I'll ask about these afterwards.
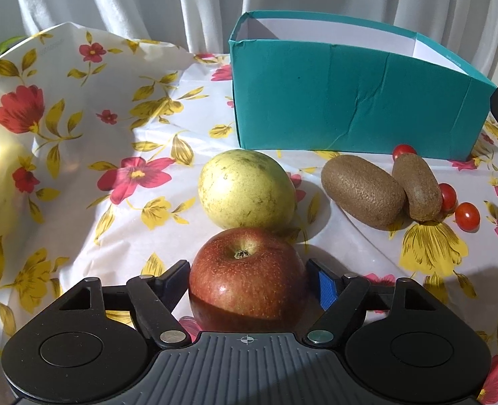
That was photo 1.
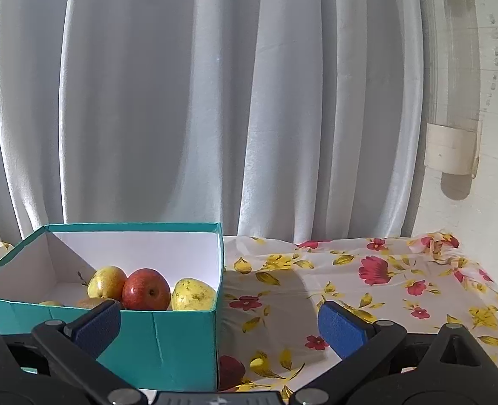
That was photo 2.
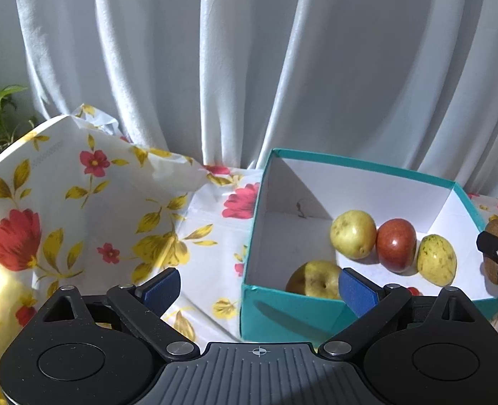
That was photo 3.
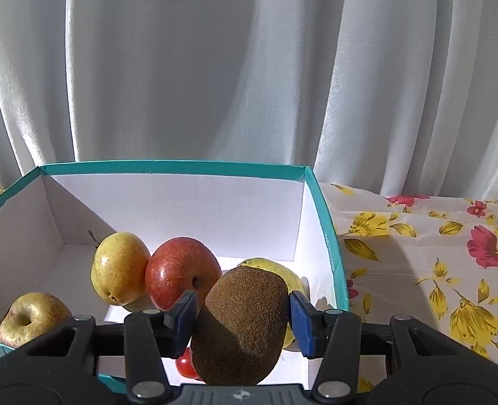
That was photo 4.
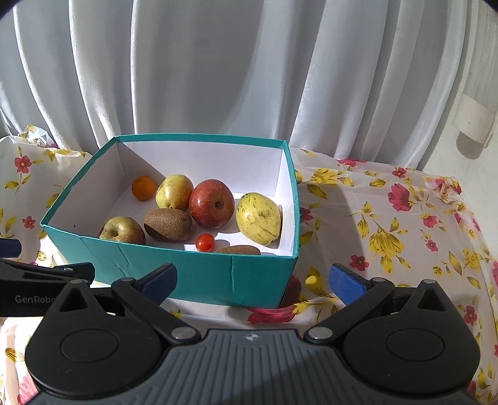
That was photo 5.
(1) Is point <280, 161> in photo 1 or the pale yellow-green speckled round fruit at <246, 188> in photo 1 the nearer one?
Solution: pale yellow-green speckled round fruit at <246, 188> in photo 1
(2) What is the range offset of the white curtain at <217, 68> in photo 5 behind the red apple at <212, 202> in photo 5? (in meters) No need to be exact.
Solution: 0.07
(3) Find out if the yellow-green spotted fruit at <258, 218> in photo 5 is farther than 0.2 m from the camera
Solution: yes
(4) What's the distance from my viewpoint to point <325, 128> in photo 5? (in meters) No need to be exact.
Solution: 0.47
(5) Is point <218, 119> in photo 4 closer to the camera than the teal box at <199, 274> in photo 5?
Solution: no
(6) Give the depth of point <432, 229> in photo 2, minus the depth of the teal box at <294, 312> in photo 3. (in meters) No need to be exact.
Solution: 0.42
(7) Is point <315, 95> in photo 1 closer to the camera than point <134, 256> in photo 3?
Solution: yes
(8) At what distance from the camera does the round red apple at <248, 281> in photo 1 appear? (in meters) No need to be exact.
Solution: 0.10
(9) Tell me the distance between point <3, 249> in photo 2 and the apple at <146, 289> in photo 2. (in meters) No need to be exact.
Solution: 0.33
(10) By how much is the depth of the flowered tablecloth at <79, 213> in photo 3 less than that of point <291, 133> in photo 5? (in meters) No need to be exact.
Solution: 0.21
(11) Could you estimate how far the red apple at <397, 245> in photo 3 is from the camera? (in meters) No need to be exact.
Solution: 0.29
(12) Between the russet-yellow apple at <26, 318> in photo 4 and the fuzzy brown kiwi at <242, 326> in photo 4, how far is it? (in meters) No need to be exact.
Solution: 0.18
